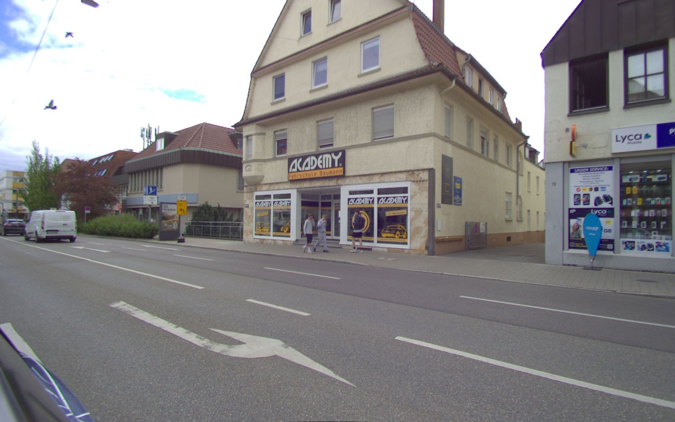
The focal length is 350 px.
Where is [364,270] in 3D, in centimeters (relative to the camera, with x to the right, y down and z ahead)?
(98, 182, 1091)

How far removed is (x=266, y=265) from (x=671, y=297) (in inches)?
399

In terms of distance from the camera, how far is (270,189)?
796 inches

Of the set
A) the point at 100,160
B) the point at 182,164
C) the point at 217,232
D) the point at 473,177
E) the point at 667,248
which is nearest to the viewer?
the point at 667,248

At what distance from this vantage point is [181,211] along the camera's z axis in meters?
22.4

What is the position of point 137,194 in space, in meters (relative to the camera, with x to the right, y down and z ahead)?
(-22.75, -1.77, 40.96)

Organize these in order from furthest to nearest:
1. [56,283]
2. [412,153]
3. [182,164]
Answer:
1. [182,164]
2. [412,153]
3. [56,283]

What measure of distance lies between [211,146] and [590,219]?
33044 millimetres

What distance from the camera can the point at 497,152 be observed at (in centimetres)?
2060

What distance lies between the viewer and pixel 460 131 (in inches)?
629

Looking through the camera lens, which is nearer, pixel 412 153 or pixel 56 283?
pixel 56 283

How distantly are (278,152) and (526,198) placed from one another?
18240mm

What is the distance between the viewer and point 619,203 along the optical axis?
33.3 ft

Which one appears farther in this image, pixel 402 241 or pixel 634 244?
pixel 402 241

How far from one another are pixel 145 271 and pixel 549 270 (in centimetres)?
1161

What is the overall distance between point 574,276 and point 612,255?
77.4 inches

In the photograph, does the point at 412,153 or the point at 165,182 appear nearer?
the point at 412,153

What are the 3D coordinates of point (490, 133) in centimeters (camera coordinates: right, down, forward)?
(876, -408, 1938)

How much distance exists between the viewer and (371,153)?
15.7 metres

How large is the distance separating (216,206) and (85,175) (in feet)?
57.7

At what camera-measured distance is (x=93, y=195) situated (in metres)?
37.8

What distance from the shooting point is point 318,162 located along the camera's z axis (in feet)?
57.7

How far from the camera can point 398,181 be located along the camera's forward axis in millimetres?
14804
